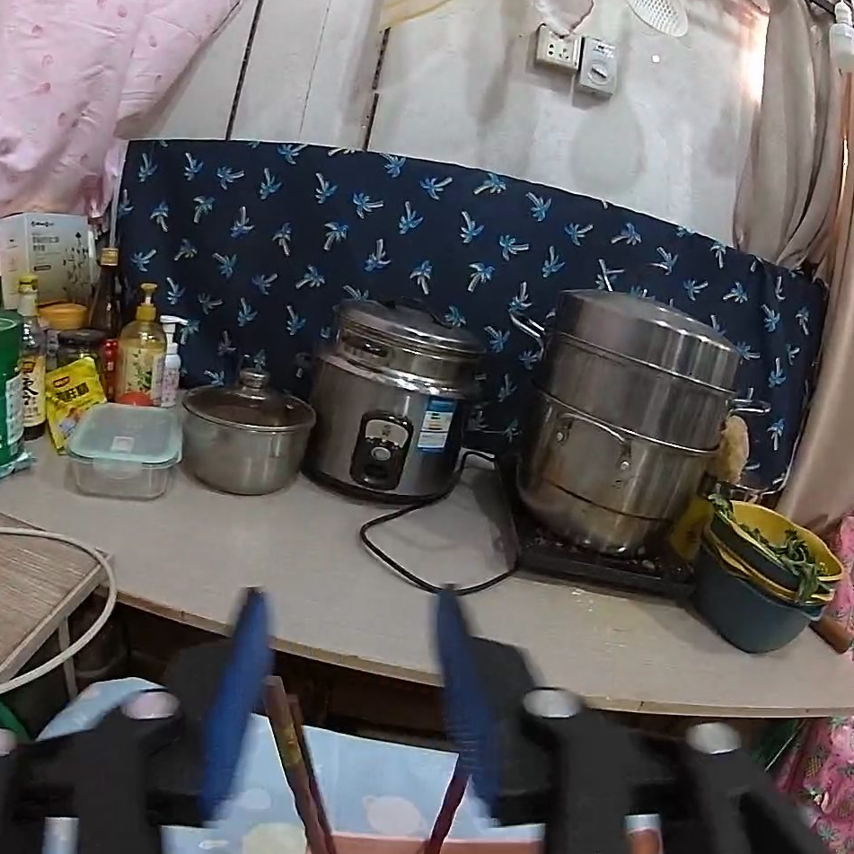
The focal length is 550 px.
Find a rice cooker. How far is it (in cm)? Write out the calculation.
Position in the image: (394, 381)
Opposite edges: (313, 390), (467, 414)
Span in the image = sqrt((467 - 313)**2 + (414 - 390)**2) = 156 px
Actual span ~ 22.1 cm
Distance from the camera = focal length * actual span / span in the image = 550 * 22.1 / 156 = 77.9 cm
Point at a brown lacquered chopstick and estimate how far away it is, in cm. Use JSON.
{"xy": [454, 794], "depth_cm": 21.0}
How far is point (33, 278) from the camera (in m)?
0.675
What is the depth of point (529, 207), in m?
0.859
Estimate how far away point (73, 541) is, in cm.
50.2
